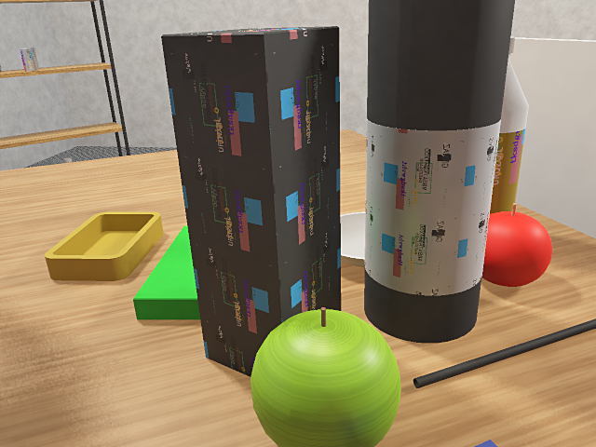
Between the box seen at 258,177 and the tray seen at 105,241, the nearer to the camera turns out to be the box.
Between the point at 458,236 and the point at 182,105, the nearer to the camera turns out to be the point at 182,105.
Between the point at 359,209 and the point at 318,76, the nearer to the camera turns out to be the point at 318,76.
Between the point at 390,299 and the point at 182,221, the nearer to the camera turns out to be the point at 390,299.
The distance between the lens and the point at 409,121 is 0.300 m.
